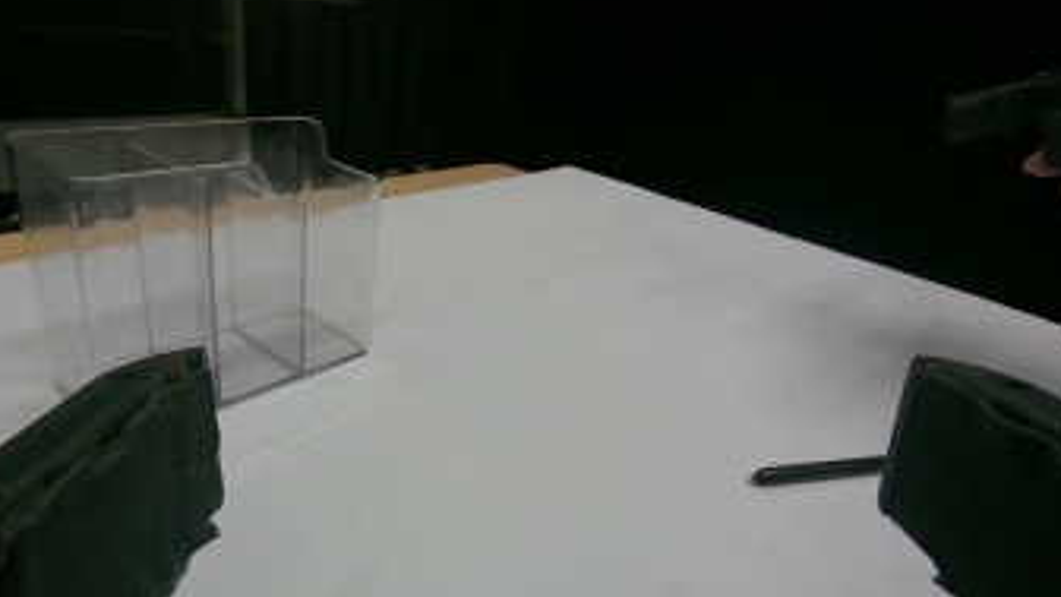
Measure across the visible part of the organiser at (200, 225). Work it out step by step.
True size ~ 13.2 cm
Edges: (33, 272), (374, 252)
Size in the image = sqrt((374 - 33)**2 + (272 - 252)**2) = 342 px
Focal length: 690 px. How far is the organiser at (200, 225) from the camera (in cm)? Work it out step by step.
Distance = focal length * true size / size in the image = 690 * 13.2 / 342 = 26.6 cm
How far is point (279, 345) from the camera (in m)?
0.296
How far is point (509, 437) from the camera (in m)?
0.296
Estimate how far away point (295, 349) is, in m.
0.304
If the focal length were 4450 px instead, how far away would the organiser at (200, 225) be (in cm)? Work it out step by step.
Distance = focal length * true size / size in the image = 4450 * 13.2 / 342 = 171.8 cm
